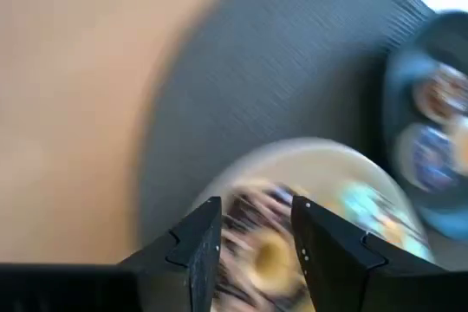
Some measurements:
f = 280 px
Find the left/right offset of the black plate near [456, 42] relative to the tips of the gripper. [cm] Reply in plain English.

Measured left/right from the fingertips, the black plate near [456, 42] sits 19.3 cm to the right.

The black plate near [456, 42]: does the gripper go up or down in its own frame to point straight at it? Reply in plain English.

To aim directly at the black plate near [456, 42], the end effector must shift, in its own frame, up.

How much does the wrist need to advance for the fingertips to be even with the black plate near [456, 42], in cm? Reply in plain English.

The approach-axis offset between the TCP and the black plate near [456, 42] is 16.7 cm.

